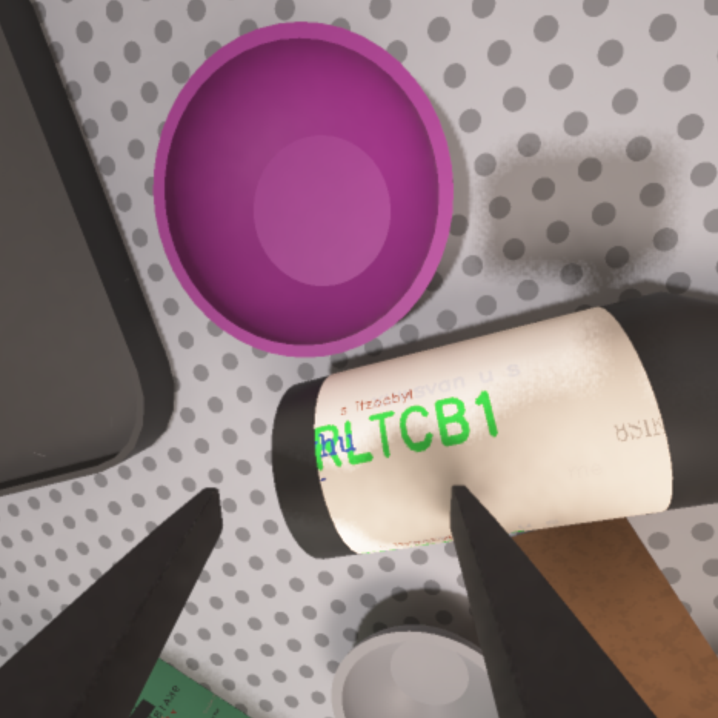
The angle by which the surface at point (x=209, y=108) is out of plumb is 21 degrees.
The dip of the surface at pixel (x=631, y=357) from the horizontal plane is 41 degrees.
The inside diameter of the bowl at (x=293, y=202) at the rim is 4 inches.
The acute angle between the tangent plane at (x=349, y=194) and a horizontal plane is 0 degrees.
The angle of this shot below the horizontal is 71 degrees.
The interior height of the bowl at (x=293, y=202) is 1 inch.
